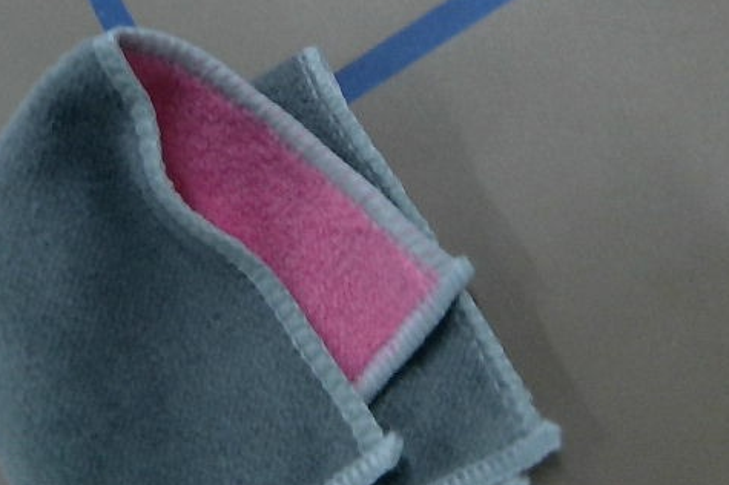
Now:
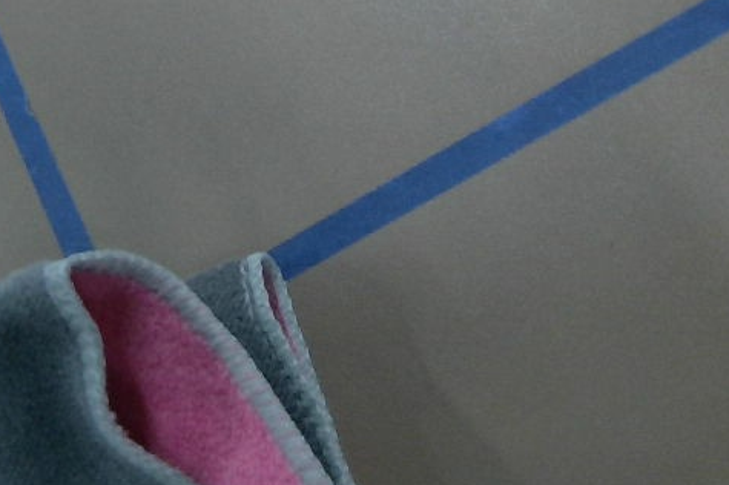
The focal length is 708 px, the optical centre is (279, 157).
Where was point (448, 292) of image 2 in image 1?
[520, 90]
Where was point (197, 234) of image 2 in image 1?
[266, 58]
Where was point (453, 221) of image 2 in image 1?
[523, 24]
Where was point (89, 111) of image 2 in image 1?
out of view
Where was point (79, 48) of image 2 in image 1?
out of view
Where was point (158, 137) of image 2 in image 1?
out of view
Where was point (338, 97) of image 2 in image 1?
out of view
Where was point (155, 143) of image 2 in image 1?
out of view
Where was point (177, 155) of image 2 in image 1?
out of view
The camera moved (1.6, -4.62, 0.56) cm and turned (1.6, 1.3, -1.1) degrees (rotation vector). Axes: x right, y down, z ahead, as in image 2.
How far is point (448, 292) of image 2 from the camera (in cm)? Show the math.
Same point in image 1: (520, 90)
Lens distortion: small
Without the rotation = (520, 90) rotated by (-1.6, -1.3, 1.1) degrees = (503, 115)
Shift in y = 115 − 292 = -177 px
Pixels from centre = 115 − 157 = -42 px
Depth = (focal length × move down − pixels from centre × move ahead) ÷ shift = (708 × (-4.62) − (-42) × 0.56) ÷ (-177) = (-3270.96 − (-23.52)) ÷ (-177) = -3247.44 ÷ (-177) = 18.3 cm
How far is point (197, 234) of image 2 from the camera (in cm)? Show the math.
Same point in image 1: (266, 58)
Lens distortion: small
Without the rotation = (266, 58) rotated by (-1.6, -1.3, 1.1) degrees = (252, 78)
Shift in y = 78 − 234 = -156 px
Pixels from centre = 78 − 157 = -79 px
Depth = (focal length × move down − pixels from centre × move ahead) ÷ shift = (708 × (-4.62) − (-79) × 0.56) ÷ (-156) = (-3270.96 − (-44.24)) ÷ (-156) = -3226.72 ÷ (-156) = 20.7 cm
